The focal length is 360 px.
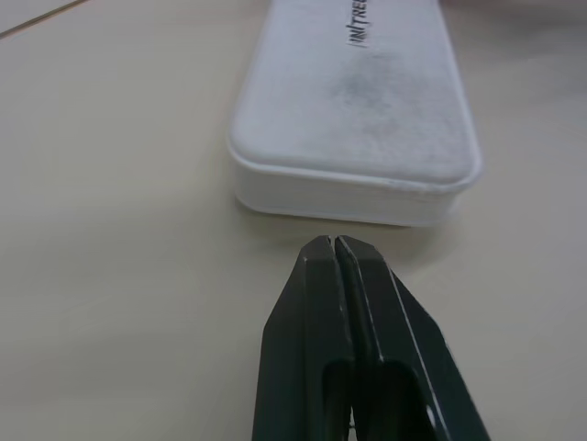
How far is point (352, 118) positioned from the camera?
115 millimetres

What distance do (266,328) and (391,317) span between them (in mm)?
22

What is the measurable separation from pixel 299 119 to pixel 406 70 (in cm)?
4.8

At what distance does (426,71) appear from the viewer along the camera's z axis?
0.13 metres

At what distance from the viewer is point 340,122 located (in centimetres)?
11.4

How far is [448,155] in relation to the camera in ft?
0.36

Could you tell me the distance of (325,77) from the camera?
0.414 feet

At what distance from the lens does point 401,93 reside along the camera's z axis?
0.403ft

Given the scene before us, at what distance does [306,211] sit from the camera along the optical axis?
121 mm

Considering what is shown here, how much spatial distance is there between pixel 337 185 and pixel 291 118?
0.03 meters

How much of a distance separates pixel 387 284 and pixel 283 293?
2.0cm

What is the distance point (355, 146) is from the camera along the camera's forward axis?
0.11m

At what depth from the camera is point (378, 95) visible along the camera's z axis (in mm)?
122

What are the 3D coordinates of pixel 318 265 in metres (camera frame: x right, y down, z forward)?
(0.005, 0.009, 0.071)

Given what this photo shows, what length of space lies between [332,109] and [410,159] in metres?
0.03

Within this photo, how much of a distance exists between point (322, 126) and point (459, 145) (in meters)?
0.04

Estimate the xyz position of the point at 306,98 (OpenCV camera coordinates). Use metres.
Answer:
(0.004, -0.041, 0.120)

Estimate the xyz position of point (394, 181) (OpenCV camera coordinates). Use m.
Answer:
(0.030, -0.012, 0.107)

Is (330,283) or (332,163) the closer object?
(330,283)
